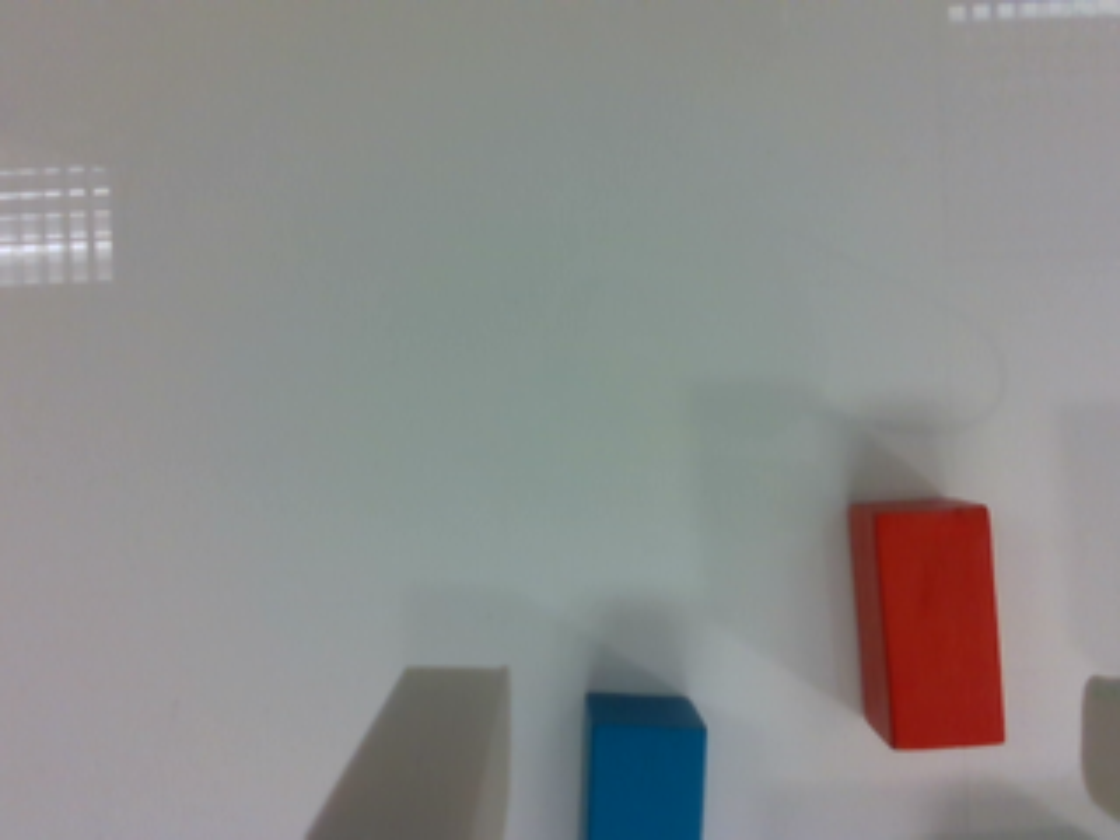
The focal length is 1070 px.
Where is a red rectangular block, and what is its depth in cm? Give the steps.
Position in the image: (918, 551)
Opposite edges: (858, 630), (994, 619)
Apparent span = √((994 - 858)² + (630 - 619)²) = 136 px
Actual span ≈ 3.5 cm
Distance = focal length · actual span / apparent span = 1070 · 3.5 / 136 = 27.5 cm
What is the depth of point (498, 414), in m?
0.293
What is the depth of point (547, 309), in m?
0.292
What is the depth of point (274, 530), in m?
0.295
